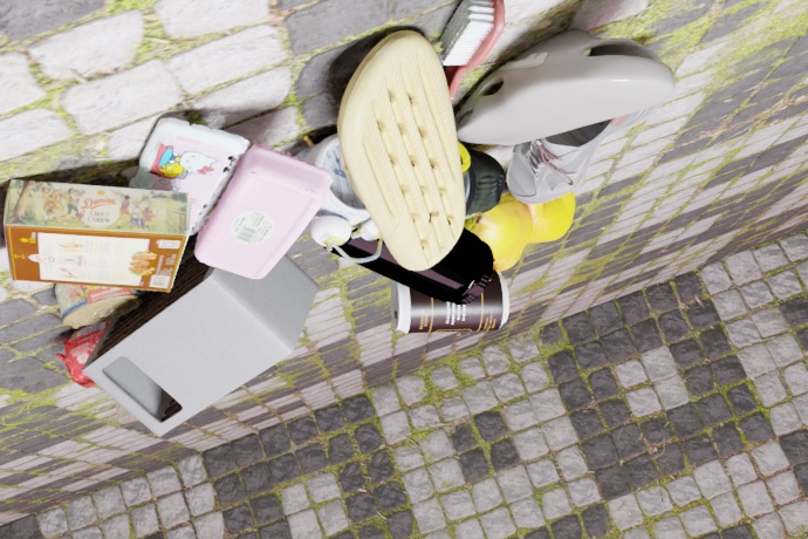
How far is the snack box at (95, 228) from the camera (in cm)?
91.4
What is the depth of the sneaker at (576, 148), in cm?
109.4
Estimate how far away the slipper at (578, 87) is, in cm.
97.6
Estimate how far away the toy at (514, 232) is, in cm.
132.2
